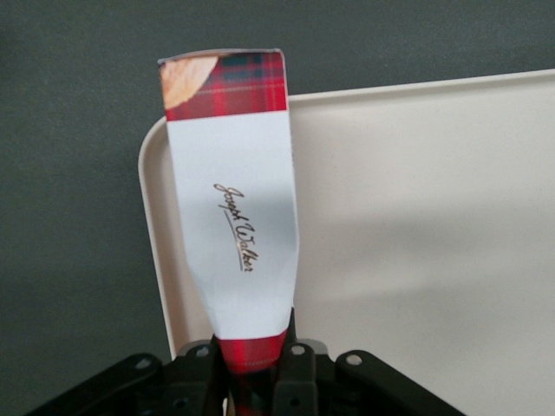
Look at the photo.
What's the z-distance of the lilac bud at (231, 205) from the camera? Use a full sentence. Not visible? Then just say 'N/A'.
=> N/A
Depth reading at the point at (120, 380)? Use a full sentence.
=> From the viewpoint of this photo, the point at (120, 380) is 10.1 cm away.
